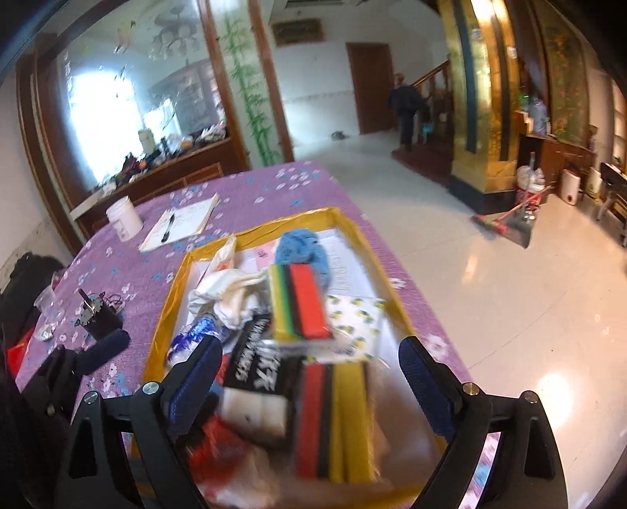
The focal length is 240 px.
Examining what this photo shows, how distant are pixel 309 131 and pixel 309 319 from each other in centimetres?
467.1

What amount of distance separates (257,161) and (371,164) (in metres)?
1.916

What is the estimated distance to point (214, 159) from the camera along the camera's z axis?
110.4 cm

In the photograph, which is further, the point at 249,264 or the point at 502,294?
the point at 502,294

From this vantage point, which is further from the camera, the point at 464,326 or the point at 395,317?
the point at 464,326

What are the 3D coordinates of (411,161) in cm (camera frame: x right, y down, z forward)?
(121.3, -128.6, 246.8)

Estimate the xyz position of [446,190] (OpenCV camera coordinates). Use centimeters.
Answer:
(132.8, -77.9, 197.7)

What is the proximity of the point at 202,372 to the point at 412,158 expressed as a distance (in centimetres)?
310.5

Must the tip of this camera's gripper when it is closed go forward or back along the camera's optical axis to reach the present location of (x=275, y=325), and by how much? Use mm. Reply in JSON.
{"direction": "forward", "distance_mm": 45}

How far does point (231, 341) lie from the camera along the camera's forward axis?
0.697 feet

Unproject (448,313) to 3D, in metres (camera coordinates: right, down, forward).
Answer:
(0.700, 0.219, 1.052)

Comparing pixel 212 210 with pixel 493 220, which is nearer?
pixel 212 210

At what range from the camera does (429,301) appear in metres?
1.137

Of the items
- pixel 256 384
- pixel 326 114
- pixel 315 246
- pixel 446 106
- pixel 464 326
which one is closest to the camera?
pixel 256 384

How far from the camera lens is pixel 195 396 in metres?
0.073

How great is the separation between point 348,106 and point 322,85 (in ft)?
2.213

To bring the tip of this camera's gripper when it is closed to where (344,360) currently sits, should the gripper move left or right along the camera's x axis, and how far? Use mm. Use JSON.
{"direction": "right", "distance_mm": 24}

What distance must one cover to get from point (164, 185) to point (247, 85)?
72.0cm

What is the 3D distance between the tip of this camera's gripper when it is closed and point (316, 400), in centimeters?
4.7

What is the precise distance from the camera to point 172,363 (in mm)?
197

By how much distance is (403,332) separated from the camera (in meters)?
0.183

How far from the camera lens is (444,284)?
1.187m

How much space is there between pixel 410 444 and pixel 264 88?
1494 millimetres

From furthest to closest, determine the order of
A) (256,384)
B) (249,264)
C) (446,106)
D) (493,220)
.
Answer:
(446,106), (493,220), (249,264), (256,384)

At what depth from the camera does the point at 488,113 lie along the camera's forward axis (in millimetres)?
1084

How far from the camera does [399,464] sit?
0.118 meters

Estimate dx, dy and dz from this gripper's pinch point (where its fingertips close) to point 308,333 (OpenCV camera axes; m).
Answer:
(-0.002, 0.008, 0.037)
